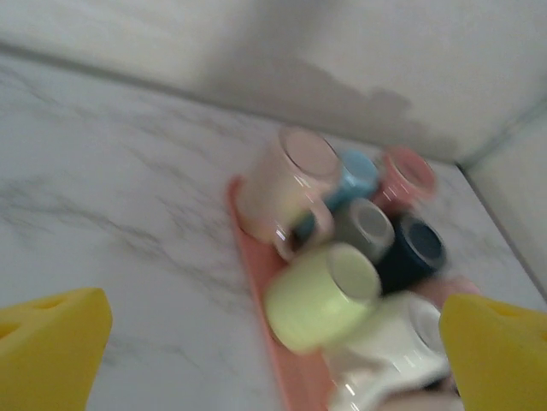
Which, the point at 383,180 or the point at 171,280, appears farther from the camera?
the point at 383,180

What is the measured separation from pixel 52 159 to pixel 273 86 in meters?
0.34

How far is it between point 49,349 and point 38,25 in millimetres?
483

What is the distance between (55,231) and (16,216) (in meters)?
0.03

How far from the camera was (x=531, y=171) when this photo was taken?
738 millimetres

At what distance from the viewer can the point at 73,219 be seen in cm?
31.9

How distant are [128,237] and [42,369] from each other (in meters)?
0.28

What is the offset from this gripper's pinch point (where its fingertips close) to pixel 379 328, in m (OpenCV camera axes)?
(0.093, 0.079, 0.196)

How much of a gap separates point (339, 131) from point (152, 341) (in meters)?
0.52

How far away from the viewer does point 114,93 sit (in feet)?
1.44

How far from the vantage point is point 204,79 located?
512mm

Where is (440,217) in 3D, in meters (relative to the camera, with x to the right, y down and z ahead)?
(0.321, 0.025, 0.634)

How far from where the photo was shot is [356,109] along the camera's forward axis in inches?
24.84

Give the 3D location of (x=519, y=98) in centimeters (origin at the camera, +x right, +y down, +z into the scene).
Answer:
(52.1, -22.2, 69.9)

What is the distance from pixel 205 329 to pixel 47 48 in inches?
16.15

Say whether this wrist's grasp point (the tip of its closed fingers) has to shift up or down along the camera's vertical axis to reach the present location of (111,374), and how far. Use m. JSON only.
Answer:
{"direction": "down", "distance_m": 0.105}

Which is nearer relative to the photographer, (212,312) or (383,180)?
(212,312)

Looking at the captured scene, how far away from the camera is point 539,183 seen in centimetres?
72.2

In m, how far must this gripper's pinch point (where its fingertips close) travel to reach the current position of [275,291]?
0.24

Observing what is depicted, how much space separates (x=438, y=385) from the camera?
0.32 meters

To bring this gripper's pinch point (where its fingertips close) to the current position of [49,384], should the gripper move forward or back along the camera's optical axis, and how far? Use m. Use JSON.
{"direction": "back", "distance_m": 0.024}

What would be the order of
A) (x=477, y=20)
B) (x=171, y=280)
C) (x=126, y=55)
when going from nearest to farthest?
(x=171, y=280) < (x=126, y=55) < (x=477, y=20)

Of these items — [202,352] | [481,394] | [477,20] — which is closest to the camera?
[481,394]

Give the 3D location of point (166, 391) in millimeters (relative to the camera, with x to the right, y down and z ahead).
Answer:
(-87, 153, 272)

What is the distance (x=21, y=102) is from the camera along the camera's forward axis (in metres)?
0.37

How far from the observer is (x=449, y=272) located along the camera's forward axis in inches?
21.45

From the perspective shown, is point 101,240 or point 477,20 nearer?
point 101,240
